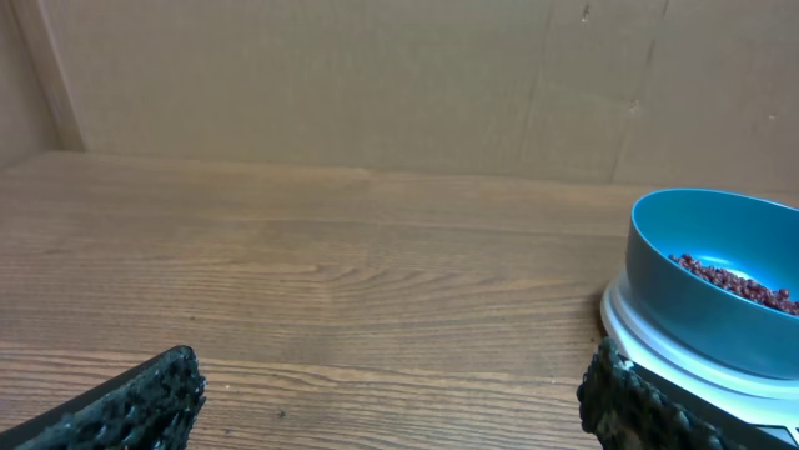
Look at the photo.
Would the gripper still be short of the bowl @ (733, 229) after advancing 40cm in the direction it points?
no
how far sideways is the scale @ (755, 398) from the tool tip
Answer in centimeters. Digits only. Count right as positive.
+23.4
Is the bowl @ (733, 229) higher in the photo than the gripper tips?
yes
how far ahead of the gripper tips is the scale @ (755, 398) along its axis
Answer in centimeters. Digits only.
11.8
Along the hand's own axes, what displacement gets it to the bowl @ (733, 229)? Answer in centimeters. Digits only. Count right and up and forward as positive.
+28.7, -8.3, +24.0
